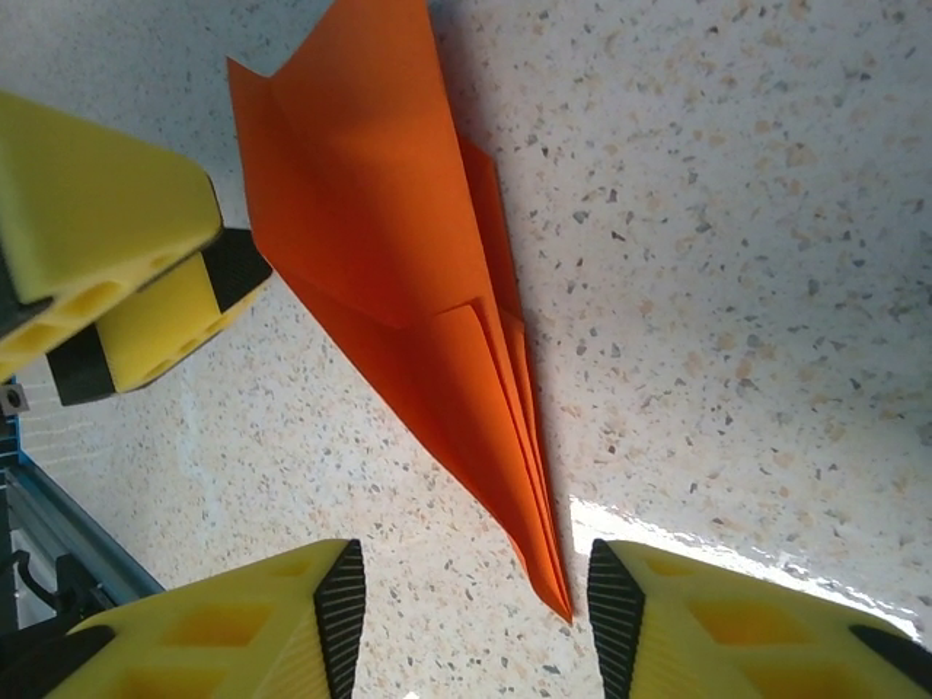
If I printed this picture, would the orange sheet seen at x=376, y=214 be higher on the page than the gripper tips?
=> Yes
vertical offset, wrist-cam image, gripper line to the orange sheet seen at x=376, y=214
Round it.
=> Up: 3 centimetres
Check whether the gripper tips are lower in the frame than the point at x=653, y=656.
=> No
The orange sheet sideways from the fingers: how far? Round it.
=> Left: 3 centimetres
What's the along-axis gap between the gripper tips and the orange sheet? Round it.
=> 12 centimetres
